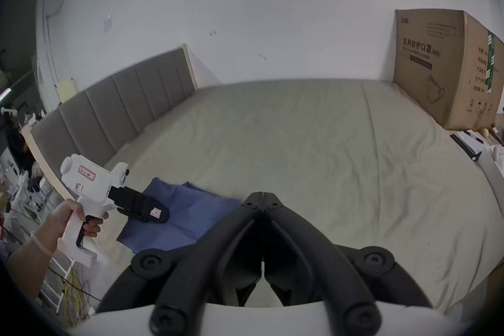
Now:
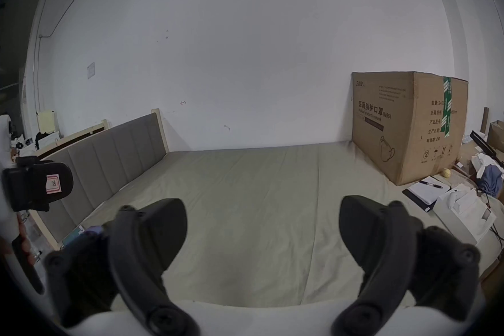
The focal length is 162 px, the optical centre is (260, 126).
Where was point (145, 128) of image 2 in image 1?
[172, 63]
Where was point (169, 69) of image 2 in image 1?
[195, 1]
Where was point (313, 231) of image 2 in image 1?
[375, 157]
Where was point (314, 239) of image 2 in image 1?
[377, 166]
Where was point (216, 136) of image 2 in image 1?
[250, 67]
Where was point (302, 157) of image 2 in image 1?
[346, 88]
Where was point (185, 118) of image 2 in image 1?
[216, 50]
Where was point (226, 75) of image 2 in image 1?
[261, 1]
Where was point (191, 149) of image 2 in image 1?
[222, 83]
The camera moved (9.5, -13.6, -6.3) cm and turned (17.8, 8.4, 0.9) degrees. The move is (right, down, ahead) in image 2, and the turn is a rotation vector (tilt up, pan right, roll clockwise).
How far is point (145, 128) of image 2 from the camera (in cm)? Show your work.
In image 1: (172, 63)
Lens distortion: too large to triangulate
Estimated depth ~ 100.4 cm
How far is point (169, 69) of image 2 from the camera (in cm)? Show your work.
In image 1: (195, 1)
Lens distortion: too large to triangulate
Estimated depth ~ 108.1 cm
